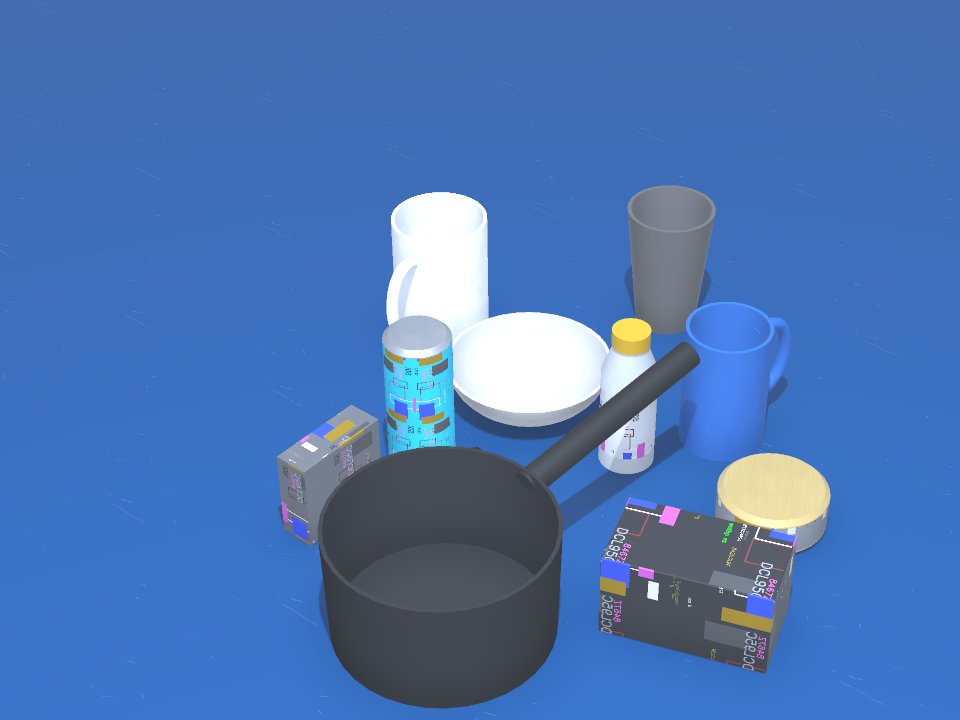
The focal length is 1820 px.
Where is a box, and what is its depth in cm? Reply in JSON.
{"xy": [324, 467], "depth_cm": 135.5}
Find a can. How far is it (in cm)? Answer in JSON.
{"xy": [418, 383], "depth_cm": 136.8}
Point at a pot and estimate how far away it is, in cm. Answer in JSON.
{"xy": [459, 558], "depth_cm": 136.4}
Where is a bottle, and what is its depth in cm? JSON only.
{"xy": [617, 376], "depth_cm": 139.2}
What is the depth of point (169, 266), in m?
1.69
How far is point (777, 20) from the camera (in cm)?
206.6
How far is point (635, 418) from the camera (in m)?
1.41
